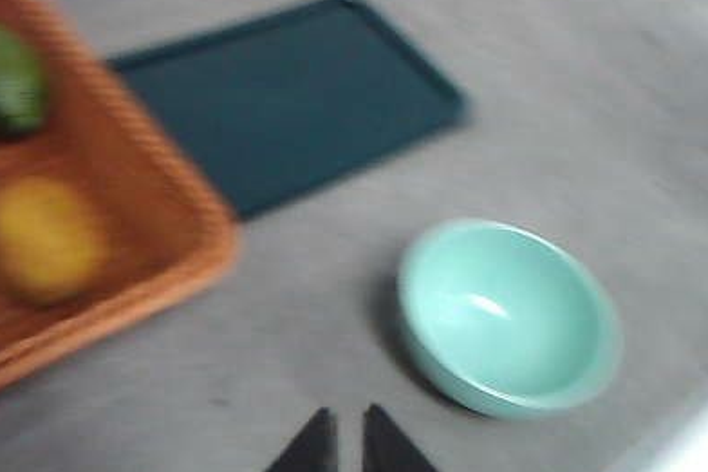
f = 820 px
Estimate the mint-green bowl's real width, not how big it looks in the image. (in centimeters) -> Roughly 12.3 centimetres.
From this vantage point, how far off is the mint-green bowl? (in centimeters) -> Roughly 51.6 centimetres.
Depth check: which is nearer the camera, the flat dark teal tray or the orange-brown fruit? -> The orange-brown fruit.
